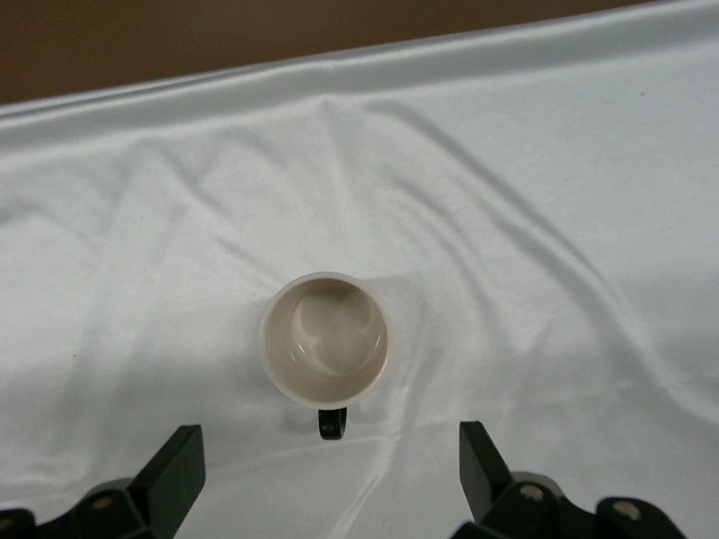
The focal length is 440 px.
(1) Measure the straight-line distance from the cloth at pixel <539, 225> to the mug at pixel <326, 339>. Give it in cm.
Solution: 21 centimeters
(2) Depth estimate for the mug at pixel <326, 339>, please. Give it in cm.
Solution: 38 centimeters
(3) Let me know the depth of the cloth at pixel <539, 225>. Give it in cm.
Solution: 38 centimeters
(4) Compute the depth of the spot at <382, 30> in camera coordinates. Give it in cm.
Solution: 39 centimeters
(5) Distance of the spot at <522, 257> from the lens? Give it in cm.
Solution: 38 centimeters
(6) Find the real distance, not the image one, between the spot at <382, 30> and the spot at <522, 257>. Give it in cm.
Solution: 24 centimeters
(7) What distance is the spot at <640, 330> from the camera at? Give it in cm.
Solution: 37 centimeters
